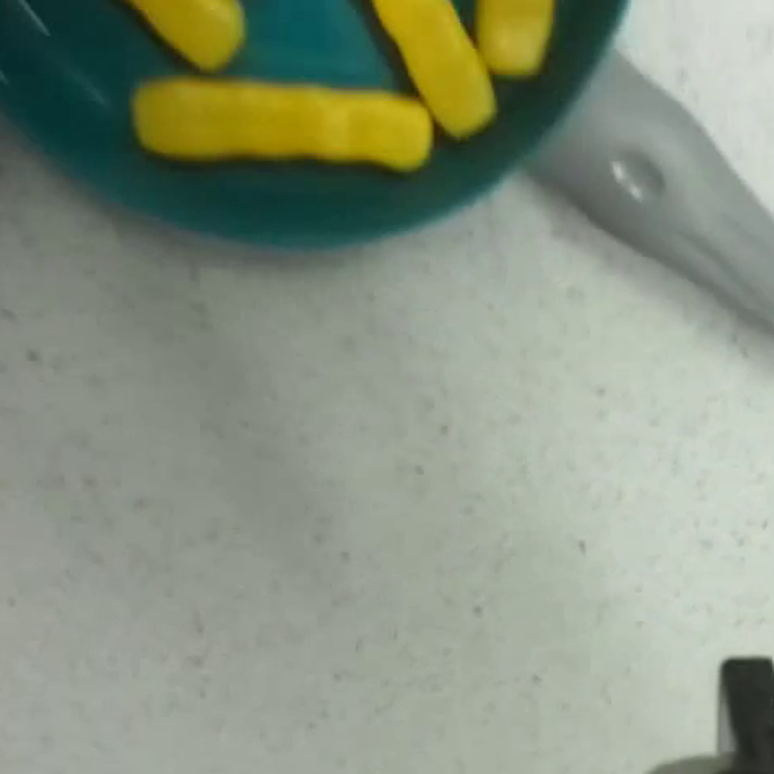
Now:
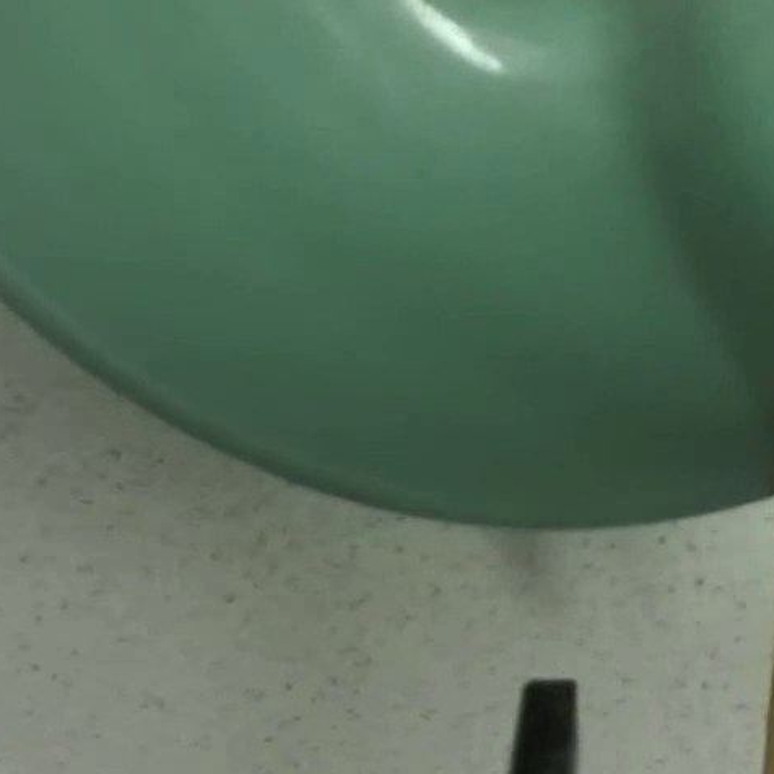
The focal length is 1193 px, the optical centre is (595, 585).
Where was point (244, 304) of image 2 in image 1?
out of view
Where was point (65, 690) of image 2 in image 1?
out of view
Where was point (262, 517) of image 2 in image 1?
out of view
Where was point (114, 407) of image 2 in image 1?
out of view
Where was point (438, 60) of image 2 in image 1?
out of view
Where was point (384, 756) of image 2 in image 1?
out of view
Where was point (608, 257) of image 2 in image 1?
out of view
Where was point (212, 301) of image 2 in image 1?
out of view
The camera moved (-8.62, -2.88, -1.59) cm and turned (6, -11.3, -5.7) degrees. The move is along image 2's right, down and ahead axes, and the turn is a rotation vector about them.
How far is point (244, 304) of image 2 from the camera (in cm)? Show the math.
Match in image 1: out of view, so can't triangulate
Estimated depth ≈ 17.0 cm
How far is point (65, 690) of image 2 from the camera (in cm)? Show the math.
Match in image 1: out of view, so can't triangulate
Estimated depth ≈ 30.0 cm
